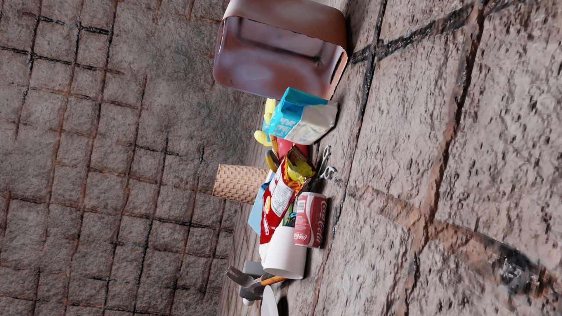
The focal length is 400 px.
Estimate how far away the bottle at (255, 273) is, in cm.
119.4
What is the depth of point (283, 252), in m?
0.79
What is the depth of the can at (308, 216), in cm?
73.9
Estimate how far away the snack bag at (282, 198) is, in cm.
88.1
